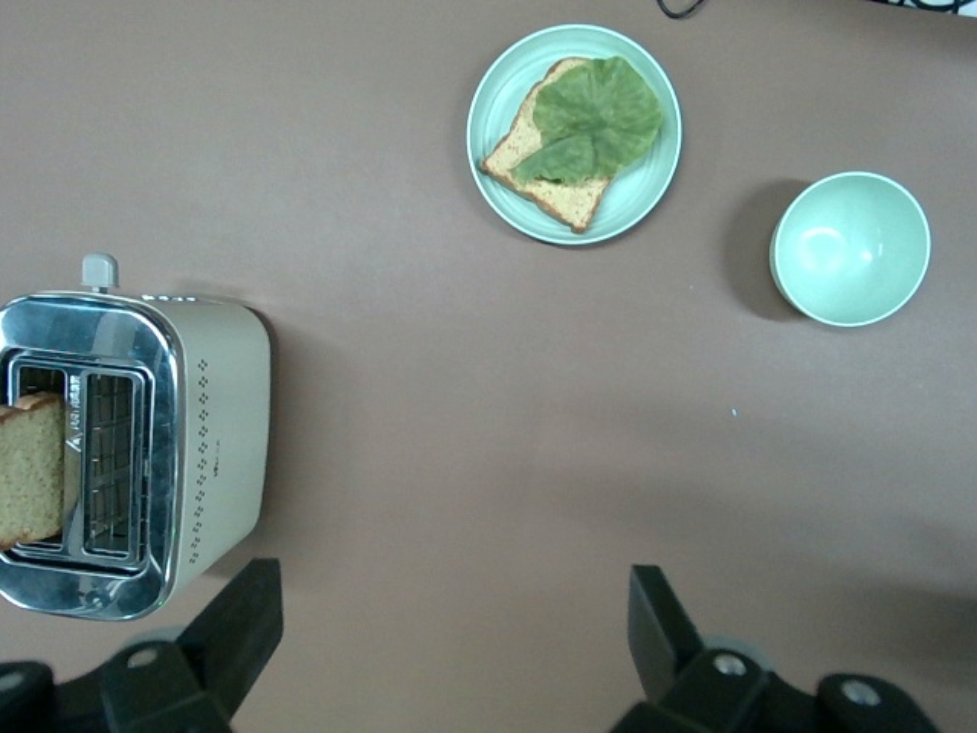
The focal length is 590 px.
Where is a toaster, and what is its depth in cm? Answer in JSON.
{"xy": [161, 377], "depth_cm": 43.1}
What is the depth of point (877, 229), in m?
0.546
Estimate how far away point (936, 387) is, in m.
0.582
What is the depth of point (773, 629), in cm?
61.3
